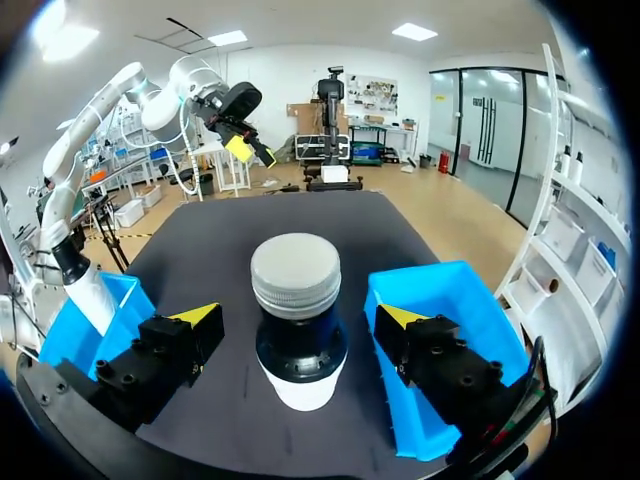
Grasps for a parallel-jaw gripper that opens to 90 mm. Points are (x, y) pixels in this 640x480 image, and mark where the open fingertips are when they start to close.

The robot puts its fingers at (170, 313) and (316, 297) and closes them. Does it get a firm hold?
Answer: No

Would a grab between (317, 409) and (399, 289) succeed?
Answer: No

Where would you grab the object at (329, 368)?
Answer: [[238, 316], [359, 306]]

